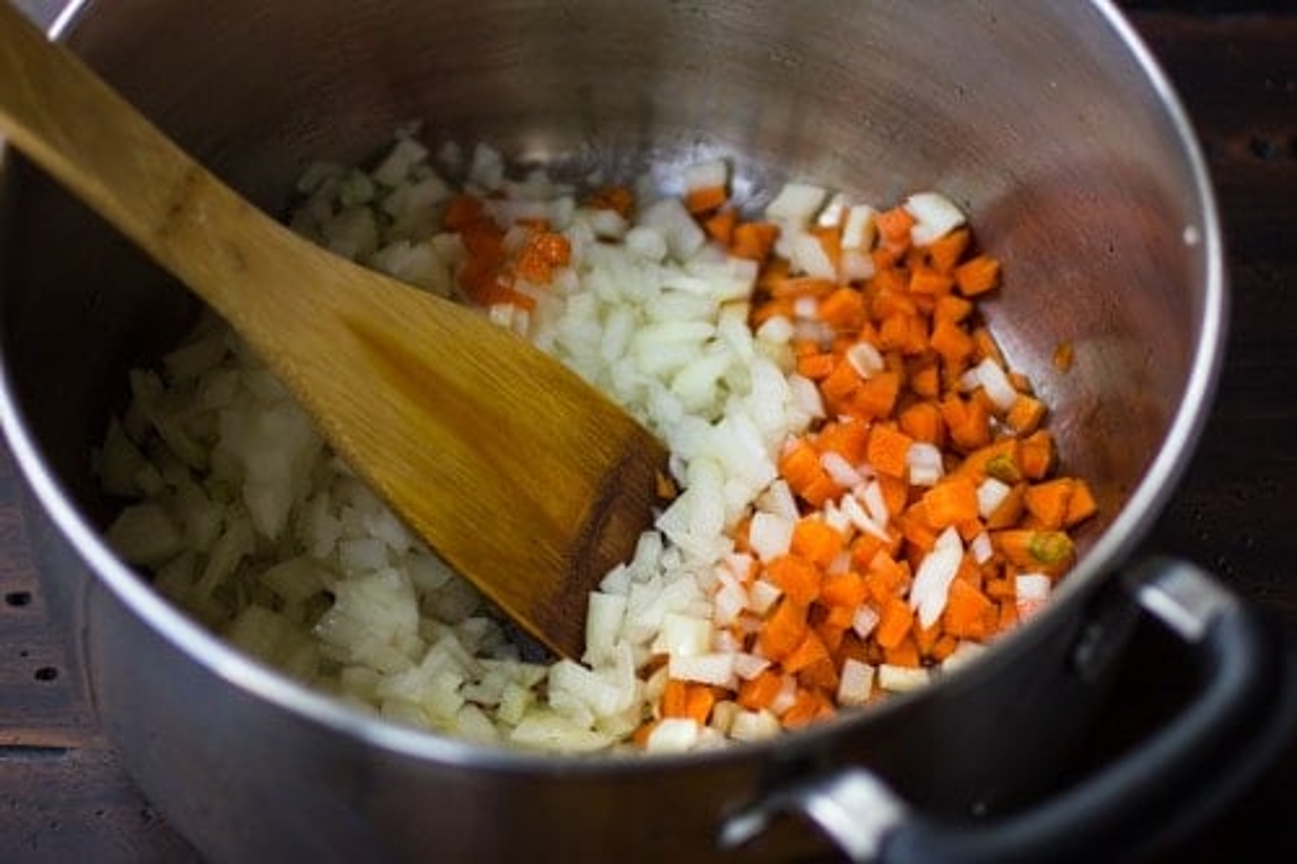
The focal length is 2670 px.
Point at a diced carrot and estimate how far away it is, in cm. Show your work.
Pixel: (1036, 548)
Endpoints: (992, 540), (1072, 553)
Apparent span = √((1072 - 992)² + (553 - 540)²) = 81 px
Actual span ≈ 1.7 cm
Depth = focal length × actual span / apparent span = 2670 × 1.7 / 81 = 56.0 cm
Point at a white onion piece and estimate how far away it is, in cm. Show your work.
Pixel: (935, 577)
Endpoints: (922, 624), (953, 528)
Apparent span = √((953 - 922)² + (624 - 528)²) = 101 px
Actual span ≈ 2.1 cm
Depth = focal length × actual span / apparent span = 2670 × 2.1 / 101 = 55.5 cm
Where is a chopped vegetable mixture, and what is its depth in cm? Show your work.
Pixel: (750, 411)
Endpoints: (105, 481), (1046, 442)
Apparent span = √((1046 - 105)² + (481 - 442)²) = 942 px
Actual span ≈ 20.0 cm
Depth = focal length × actual span / apparent span = 2670 × 20.0 / 942 = 56.7 cm
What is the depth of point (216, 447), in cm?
56.5
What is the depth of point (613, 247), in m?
0.617
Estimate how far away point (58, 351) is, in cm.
53.5
